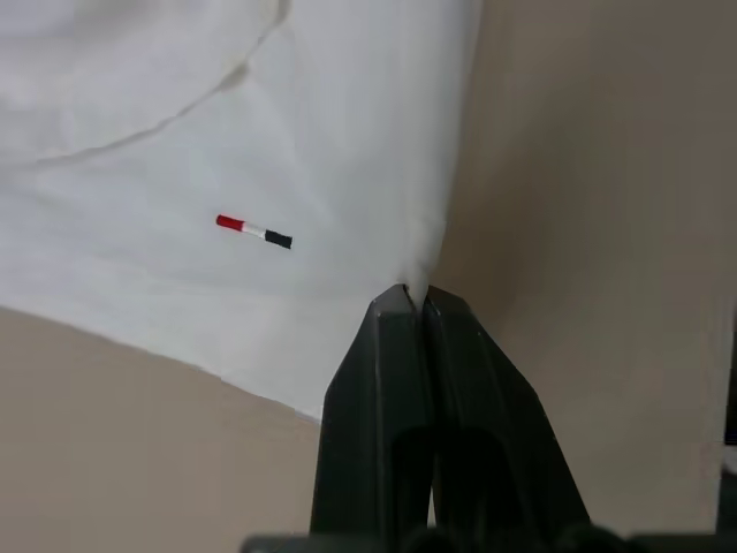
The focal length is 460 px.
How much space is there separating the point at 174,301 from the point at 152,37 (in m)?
0.09

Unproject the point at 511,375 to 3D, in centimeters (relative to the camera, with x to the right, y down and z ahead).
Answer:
(2.2, 1.4, 6.8)

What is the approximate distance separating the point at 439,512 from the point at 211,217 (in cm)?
12.0

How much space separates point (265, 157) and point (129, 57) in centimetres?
7.1

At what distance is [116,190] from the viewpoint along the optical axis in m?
0.17

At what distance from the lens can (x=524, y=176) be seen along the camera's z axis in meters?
0.13

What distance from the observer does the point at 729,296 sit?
0.13 meters

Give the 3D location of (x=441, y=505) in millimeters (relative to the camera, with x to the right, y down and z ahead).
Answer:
(11, 34, 67)

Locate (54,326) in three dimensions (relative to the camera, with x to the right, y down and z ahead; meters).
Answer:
(-0.135, 0.021, 0.194)

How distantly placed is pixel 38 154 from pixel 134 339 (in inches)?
3.23

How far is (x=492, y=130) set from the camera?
0.14 metres

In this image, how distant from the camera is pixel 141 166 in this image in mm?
162

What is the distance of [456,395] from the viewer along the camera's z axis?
2.50 inches

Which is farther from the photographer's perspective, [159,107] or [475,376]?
[159,107]

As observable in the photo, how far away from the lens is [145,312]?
0.17 metres

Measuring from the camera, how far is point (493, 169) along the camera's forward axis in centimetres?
13.5

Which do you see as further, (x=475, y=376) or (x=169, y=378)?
(x=169, y=378)

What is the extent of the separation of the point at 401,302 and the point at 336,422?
2.8 cm

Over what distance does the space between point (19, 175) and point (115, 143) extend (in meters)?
0.05

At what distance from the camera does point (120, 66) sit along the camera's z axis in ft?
0.54

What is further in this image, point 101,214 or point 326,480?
point 101,214
